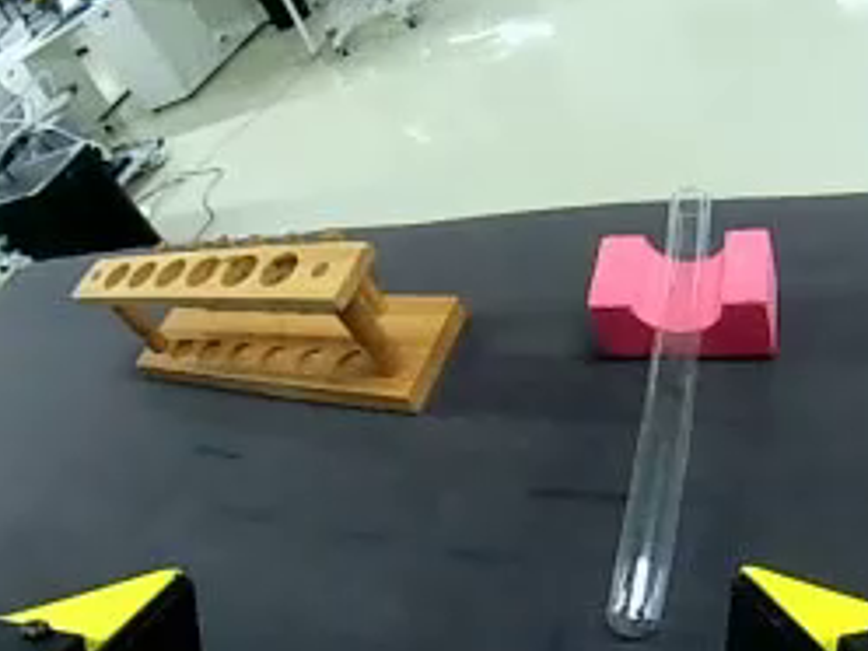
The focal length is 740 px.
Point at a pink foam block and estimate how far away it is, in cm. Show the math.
Pixel: (733, 320)
Opposite edges: (589, 292), (775, 292)
Size in the image = 775 - 589 = 186 px
Physical size ≈ 8.1 cm
Distance from the camera = focal length · physical size / size in the image = 740 · 8.1 / 186 = 32.2 cm
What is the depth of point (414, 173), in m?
2.13
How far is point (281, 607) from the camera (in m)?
0.31
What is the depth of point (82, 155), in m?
1.93
